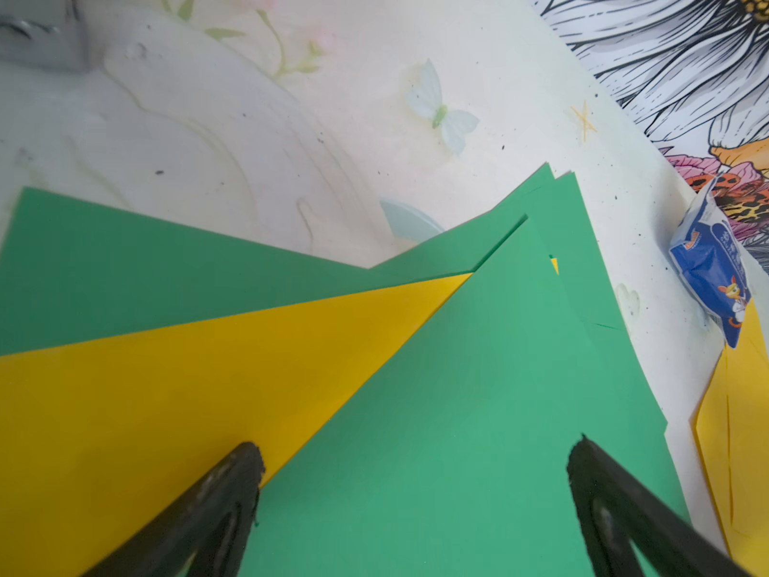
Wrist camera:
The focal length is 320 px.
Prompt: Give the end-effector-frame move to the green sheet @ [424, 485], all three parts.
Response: right by 2 millimetres, then down by 36 millimetres, then forward by 16 millimetres

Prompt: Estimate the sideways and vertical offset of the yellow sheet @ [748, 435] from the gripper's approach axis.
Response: right by 353 millimetres, then down by 209 millimetres

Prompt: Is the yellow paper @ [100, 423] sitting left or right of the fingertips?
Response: left

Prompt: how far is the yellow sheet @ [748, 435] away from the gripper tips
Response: 447 millimetres

